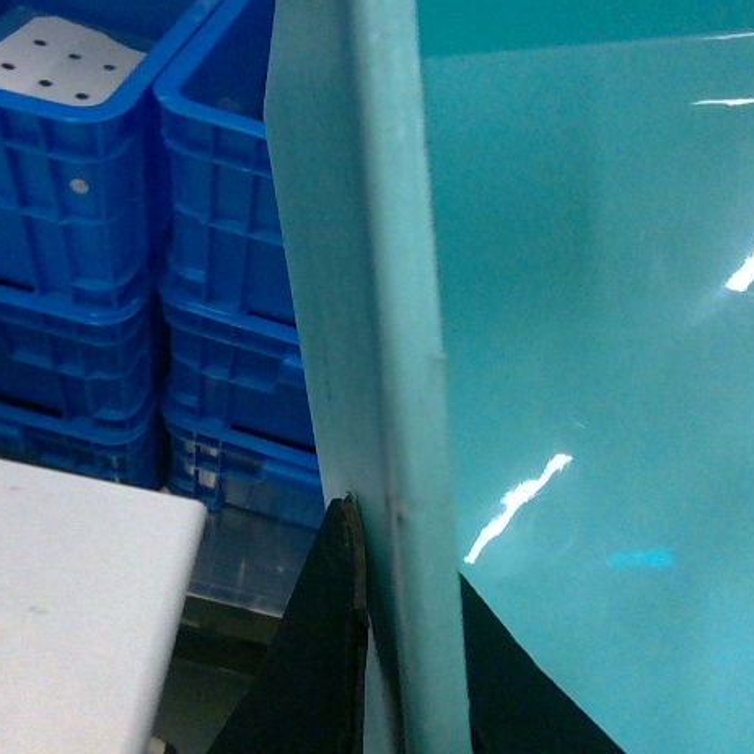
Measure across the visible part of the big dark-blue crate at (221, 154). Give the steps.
Physical size ≈ 20.3 cm
Endpoints: (214, 15), (230, 310)
Size in pixels = √((230 - 214)² + (310 - 15)²) = 295 px
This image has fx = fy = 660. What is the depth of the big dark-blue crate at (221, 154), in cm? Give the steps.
Depth = focal length × physical size / size in pixels = 660 × 20.3 / 295 = 45.4 cm
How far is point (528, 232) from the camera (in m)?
0.155
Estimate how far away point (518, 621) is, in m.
0.151
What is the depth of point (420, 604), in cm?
6.6
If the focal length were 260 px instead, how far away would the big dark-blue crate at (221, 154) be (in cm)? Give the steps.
Depth = focal length × physical size / size in pixels = 260 × 20.3 / 295 = 17.9 cm
